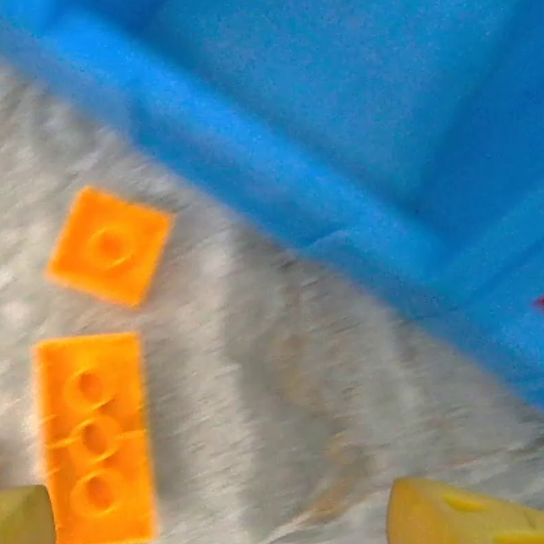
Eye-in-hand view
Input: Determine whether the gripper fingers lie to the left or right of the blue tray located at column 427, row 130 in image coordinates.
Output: left
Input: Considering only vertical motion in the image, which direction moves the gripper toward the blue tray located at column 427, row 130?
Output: up
